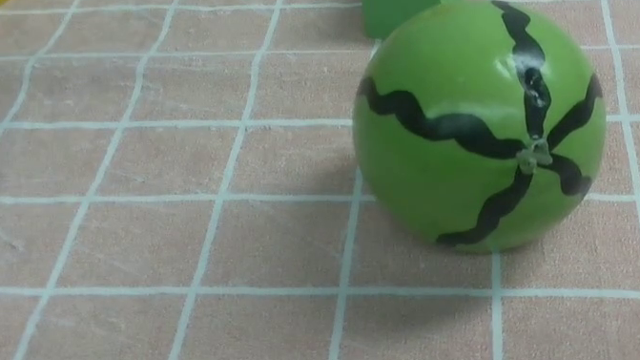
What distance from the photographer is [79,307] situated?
11.10 inches

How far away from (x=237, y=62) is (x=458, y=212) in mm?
145

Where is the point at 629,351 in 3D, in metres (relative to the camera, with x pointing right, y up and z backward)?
(0.087, -0.048, -0.239)

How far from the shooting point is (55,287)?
0.949 ft

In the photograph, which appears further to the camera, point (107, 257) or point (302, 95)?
point (302, 95)

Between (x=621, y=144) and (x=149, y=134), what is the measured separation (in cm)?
17.5

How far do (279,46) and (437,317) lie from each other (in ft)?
0.506

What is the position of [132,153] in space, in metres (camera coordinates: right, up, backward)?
(-0.070, 0.010, -0.330)

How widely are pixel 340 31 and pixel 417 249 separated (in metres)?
0.126

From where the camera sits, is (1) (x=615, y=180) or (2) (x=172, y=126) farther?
(2) (x=172, y=126)

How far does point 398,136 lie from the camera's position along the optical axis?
0.233 metres

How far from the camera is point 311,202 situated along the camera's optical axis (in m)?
0.299

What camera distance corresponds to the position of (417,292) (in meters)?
0.265

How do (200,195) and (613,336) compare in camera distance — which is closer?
(613,336)

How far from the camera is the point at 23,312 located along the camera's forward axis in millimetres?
284

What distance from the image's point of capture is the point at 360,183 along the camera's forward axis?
30.1cm

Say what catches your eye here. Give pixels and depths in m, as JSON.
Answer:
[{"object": "toy watermelon", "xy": [478, 123], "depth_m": 0.221}]

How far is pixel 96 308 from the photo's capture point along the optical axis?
0.281 metres
